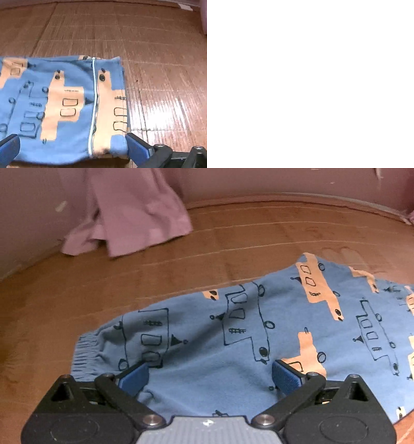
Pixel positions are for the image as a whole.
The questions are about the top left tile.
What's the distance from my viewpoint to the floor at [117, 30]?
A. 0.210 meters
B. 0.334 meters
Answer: B
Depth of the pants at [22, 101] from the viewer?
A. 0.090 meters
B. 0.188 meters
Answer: B
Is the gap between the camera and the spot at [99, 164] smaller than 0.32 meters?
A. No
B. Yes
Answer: B
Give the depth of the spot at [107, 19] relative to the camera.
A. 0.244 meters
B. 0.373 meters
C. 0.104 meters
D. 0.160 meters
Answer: B
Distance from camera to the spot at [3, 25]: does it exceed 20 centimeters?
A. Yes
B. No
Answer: A
